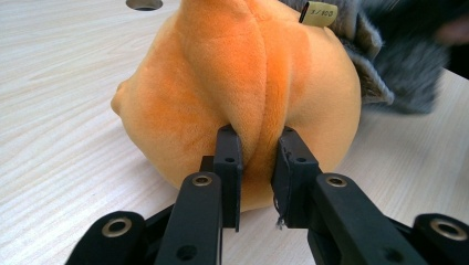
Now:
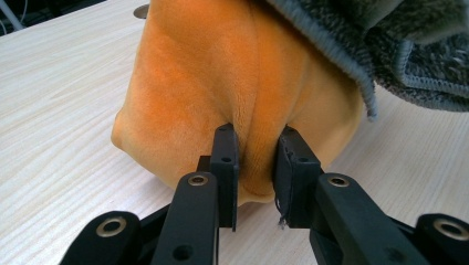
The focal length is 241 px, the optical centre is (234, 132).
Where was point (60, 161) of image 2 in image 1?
[37, 148]
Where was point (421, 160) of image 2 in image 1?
[388, 178]
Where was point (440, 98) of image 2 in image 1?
moved
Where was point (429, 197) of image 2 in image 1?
[392, 212]
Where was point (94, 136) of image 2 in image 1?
[77, 125]
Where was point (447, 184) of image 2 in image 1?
[407, 202]
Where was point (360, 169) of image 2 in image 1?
hidden
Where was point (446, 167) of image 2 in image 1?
[407, 186]
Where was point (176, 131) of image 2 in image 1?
[174, 131]
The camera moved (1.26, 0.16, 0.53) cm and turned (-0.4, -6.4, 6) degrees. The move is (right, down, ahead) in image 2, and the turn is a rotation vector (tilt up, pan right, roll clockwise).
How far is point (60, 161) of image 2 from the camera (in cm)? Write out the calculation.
Same point in image 1: (37, 148)
Lens distortion: small
With the camera's turn undone = (37, 148) rotated by (0.4, 6.4, -6) degrees = (81, 163)
Disparity in x = 81 - 60 = 21 px
Pixels from centre = 81 - 234 = -153 px
Depth = (focal length * move right - pixels from centre * move ahead) / disparity = (241 * 1.26 - (-153) * 0.53) / 21 = (303.66 - (-81.09)) / 21 = 384.75 / 21 = 18.3 cm
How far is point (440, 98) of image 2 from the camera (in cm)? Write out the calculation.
Same point in image 1: it moved, so can't triangulate
Depth ~ 11.4 cm
